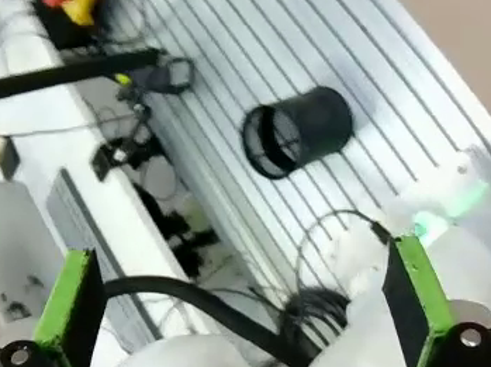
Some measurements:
how wide is the black cylinder, more than 6.1 in?

No

Quick question, how long is the black cylinder? No need to be exact.

5 in

What's the depth of the slotted metal plate in this frame? No need to be exact.

22 in

Let me know the depth of the black cylinder. No need to be exact.

20 in

how far between the slotted metal plate at pixel (325, 17) and the black cylinder at pixel (297, 131)
No need to be exact.

5 in

